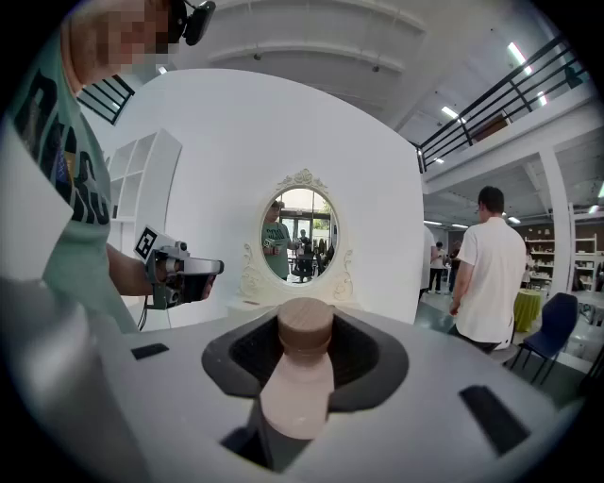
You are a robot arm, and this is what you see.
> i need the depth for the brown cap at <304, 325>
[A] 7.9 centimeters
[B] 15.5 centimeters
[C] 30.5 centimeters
[A]
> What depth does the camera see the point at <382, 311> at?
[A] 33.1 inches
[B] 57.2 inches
[A]
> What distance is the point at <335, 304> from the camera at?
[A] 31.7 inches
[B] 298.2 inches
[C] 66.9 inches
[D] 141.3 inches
[A]
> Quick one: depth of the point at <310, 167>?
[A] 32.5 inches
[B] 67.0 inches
[A]
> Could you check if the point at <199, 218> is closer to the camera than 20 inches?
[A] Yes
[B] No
[B]
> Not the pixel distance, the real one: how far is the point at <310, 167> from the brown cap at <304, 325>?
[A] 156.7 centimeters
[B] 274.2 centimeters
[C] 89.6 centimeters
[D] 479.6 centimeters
[C]
